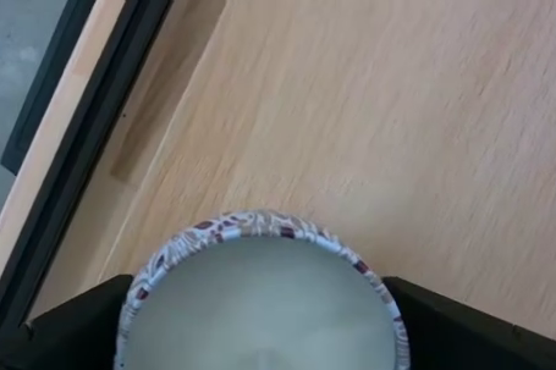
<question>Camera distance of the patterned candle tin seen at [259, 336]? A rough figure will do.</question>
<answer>around 8 centimeters</answer>
